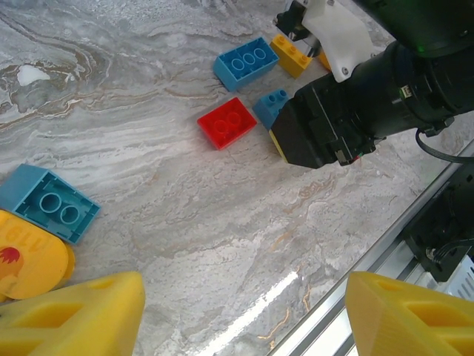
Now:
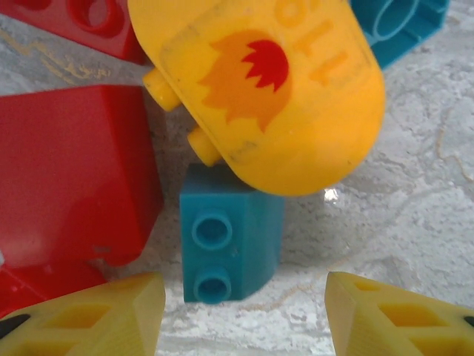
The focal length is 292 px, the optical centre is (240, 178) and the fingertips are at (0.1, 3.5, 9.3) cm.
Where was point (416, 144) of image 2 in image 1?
[126, 249]
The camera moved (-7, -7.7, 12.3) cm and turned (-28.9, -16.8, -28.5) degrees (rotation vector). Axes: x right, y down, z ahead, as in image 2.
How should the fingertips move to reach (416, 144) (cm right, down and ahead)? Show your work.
In image 1: (126, 249)
Lens distortion: small
Corrected for the turn = (126, 249) rotated by (28.9, 16.8, 28.5) degrees = (230, 62)
Shift in x = 230 − 416 = -186 px
Pixels from centre = 230 − 240 = -10 px
Depth = (focal length × move right − pixels from centre × move ahead) / shift = (292 × (-7) − (-10) × 12.3) / (-186) = (-2044 − (-123)) / (-186) = -1921 / (-186) = 10.3 cm
Right of the camera = (x − centre x) × depth / focal length = (416 − 240) × 10.3 / 292 = 6.2 cm
Down from the camera = (y − centre y) × depth / focal length = (144 − 178) × 10.3 / 292 = -1.2 cm
From the fingertips = (right, down, depth) − fingertips = (6.2, -1.2, 10.3) − (0.1, 3.5, 9.3) = (6.1, -4.7, 1.0) cm
Is that point where the fingertips would close? no
